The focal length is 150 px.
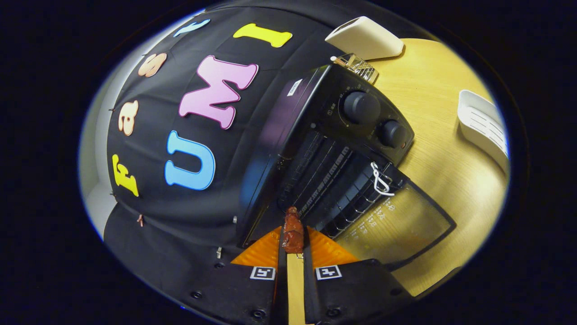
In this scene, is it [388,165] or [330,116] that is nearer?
[330,116]

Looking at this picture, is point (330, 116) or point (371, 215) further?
point (371, 215)

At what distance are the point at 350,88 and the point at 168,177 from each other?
2.996 feet

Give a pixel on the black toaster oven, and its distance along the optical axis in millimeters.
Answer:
(342, 135), 132 millimeters

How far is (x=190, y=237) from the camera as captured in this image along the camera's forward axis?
29.18 inches

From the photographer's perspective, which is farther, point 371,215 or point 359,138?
point 371,215

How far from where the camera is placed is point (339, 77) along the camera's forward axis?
0.099 m

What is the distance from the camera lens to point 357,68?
0.954ft

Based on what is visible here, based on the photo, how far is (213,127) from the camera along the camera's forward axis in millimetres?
566

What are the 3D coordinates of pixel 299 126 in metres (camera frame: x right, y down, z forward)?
(0.005, -0.040, 0.119)

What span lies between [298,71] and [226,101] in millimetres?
344

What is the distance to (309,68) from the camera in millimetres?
505

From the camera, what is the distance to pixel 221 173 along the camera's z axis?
0.670 meters

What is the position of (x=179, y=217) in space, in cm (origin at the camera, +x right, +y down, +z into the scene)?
(-75.7, 37.7, 71.4)

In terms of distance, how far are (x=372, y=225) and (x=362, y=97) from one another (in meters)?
0.233

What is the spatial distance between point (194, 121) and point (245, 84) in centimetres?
29.7

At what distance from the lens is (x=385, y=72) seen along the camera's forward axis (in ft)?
0.840

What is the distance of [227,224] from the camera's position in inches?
31.70

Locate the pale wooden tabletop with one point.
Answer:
[437,158]
